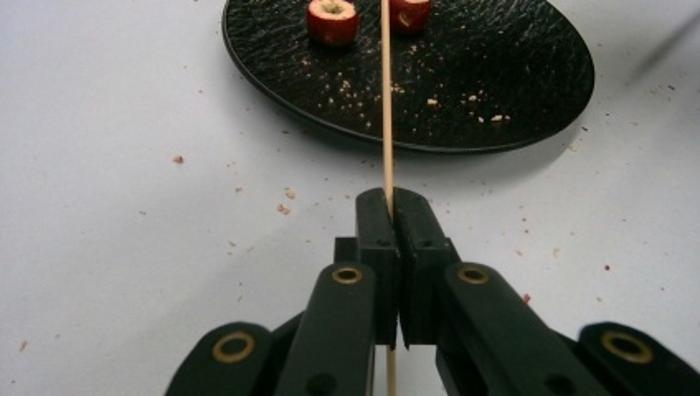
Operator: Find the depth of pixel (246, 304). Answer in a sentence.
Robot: Its depth is about 0.126 m.
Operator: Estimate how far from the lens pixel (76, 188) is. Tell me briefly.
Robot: About 0.147 m from the camera.
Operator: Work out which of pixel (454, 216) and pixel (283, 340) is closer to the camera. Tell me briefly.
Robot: Pixel (283, 340), it seems.
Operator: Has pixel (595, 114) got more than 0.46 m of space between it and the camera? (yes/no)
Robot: No
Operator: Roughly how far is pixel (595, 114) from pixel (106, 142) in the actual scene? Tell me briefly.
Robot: Around 0.260 m, point to point.
